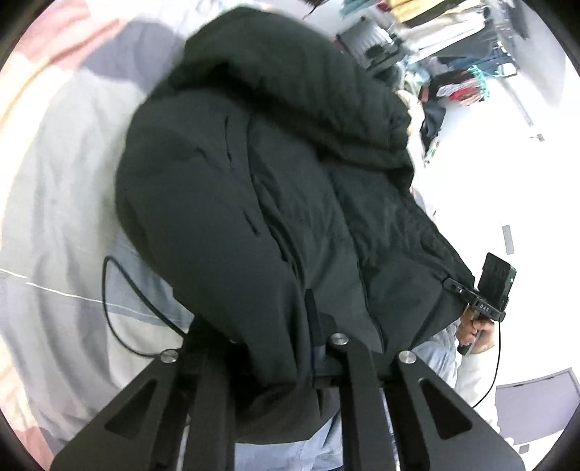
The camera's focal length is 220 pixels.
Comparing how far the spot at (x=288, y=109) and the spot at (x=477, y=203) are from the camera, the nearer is the spot at (x=288, y=109).
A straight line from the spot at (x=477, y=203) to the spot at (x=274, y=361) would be 214.2 cm long.
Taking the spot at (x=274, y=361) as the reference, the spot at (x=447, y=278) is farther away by 22.9 cm.
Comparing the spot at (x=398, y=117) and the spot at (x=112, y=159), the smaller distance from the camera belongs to the spot at (x=112, y=159).
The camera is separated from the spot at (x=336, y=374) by 6.7 cm.
